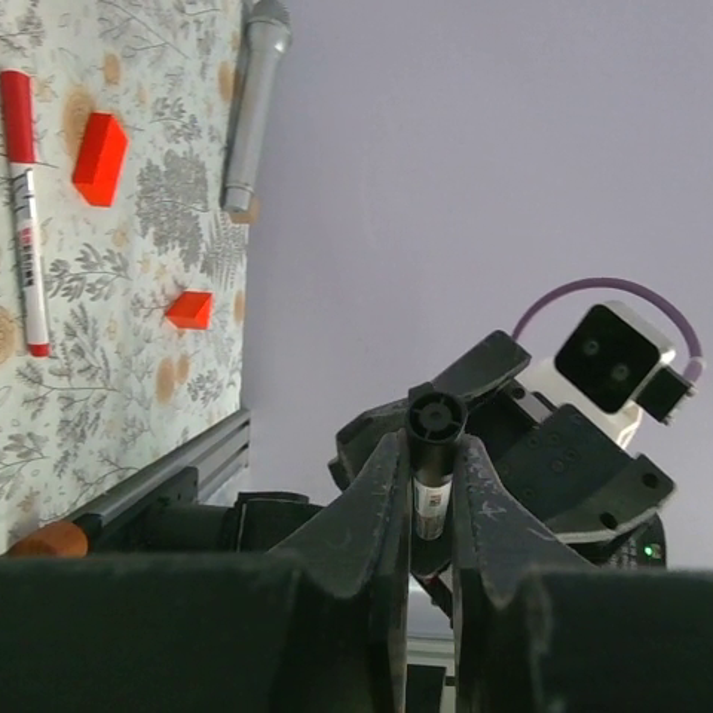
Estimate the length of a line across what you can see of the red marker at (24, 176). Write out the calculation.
Actual size: about 14.2 cm
Edges: (13, 69), (43, 356)
Size in pixels = sqrt((43 - 13)^2 + (356 - 69)^2) = 289 px
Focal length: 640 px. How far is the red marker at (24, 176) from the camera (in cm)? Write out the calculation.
Distance from the camera = focal length * actual size / size in pixels = 640 * 14.2 / 289 = 31.4 cm
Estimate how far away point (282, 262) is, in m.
0.789
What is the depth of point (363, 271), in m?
0.794
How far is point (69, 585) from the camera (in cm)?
3.3
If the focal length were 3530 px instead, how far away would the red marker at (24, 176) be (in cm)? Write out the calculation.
Distance from the camera = focal length * actual size / size in pixels = 3530 * 14.2 / 289 = 173.4 cm
